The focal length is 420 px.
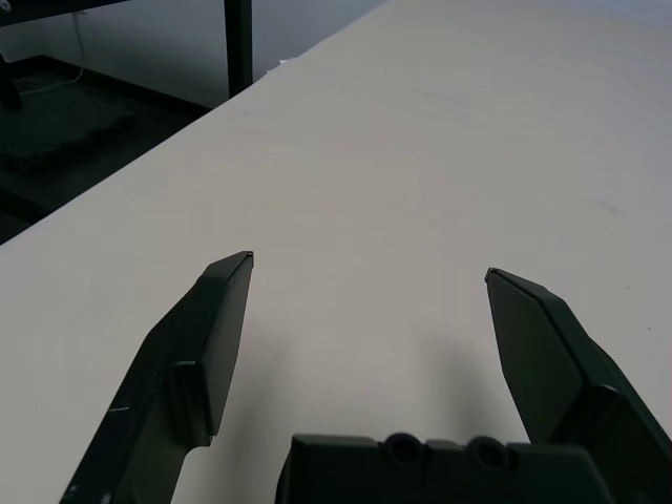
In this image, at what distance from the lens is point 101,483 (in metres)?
0.06
